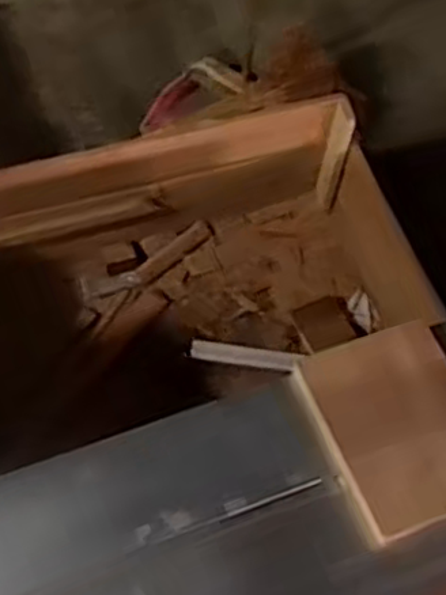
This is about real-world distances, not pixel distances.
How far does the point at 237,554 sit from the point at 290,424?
5.02 inches

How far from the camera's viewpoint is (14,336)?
169.6 centimetres

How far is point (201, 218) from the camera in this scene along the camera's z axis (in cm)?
180.0

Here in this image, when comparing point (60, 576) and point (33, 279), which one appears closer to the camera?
point (60, 576)

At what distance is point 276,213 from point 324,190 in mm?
109

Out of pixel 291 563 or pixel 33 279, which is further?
pixel 33 279

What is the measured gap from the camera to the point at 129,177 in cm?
174.7

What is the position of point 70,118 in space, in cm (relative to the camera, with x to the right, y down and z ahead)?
(-39.5, -46.0, 223.7)

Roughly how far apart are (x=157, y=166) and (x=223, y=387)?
0.47 meters

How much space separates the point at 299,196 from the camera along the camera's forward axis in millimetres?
1805

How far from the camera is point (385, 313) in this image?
179.4 cm

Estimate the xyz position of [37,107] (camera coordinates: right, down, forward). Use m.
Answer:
(-0.474, -0.483, 2.212)

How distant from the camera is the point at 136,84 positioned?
86.65 inches

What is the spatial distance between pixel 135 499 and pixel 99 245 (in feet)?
3.45

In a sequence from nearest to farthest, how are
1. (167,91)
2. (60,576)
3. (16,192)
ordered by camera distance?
(60,576) < (16,192) < (167,91)

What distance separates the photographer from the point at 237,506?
2.441 feet

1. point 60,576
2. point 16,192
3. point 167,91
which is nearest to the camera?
point 60,576

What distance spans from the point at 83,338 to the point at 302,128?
2.019 feet

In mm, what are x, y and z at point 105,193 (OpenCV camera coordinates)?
(-237, -209, 1737)

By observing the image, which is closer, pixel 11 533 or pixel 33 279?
pixel 11 533

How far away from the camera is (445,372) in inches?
31.86

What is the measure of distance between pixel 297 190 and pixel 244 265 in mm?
191

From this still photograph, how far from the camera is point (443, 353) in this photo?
0.82 metres
